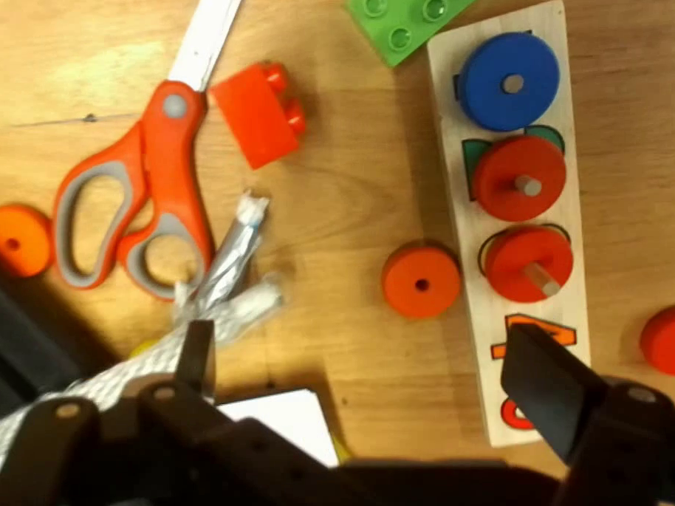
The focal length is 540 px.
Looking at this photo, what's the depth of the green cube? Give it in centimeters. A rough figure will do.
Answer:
22 centimetres.
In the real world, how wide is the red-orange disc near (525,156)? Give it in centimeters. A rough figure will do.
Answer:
4 centimetres.
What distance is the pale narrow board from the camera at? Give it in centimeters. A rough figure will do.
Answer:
22 centimetres.
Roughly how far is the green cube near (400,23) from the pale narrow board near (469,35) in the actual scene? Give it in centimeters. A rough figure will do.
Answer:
3 centimetres.
